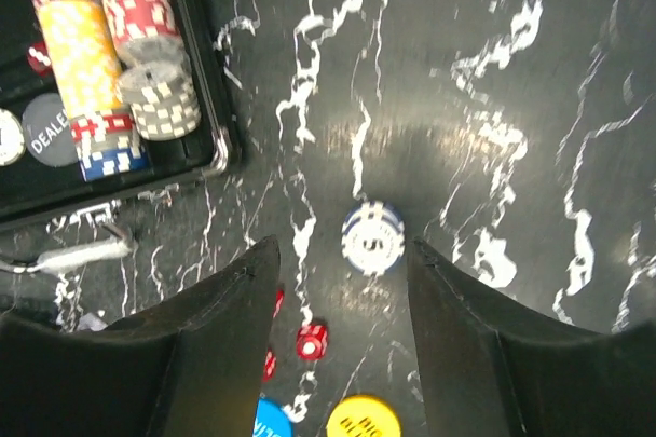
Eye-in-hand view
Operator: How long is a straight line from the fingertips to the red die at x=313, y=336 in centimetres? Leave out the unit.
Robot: 15.1
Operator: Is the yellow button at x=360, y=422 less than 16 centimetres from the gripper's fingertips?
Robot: No.
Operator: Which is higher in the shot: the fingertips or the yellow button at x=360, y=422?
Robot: The fingertips.
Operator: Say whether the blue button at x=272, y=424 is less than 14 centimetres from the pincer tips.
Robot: No.
